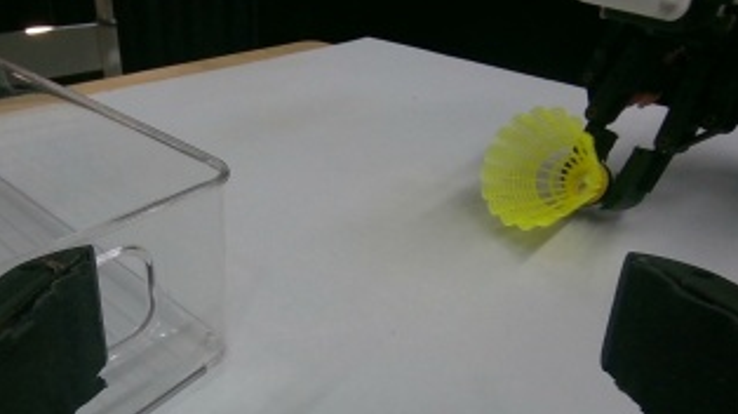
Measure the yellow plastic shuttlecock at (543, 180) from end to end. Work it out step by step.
Real size ≈ 6.2 cm
Endpoints: (513, 119), (563, 220)
Apparent size = sqrt((563 - 513)^2 + (220 - 119)^2) = 113 px
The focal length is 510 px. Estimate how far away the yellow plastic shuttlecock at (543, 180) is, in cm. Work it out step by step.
Distance = focal length * real size / apparent size = 510 * 6.2 / 113 = 28.0 cm
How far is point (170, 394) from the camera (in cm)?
18.3
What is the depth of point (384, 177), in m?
0.34
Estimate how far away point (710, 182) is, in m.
0.38
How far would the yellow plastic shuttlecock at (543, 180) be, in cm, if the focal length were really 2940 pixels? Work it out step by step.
Distance = focal length * real size / apparent size = 2940 * 6.2 / 113 = 161.3 cm
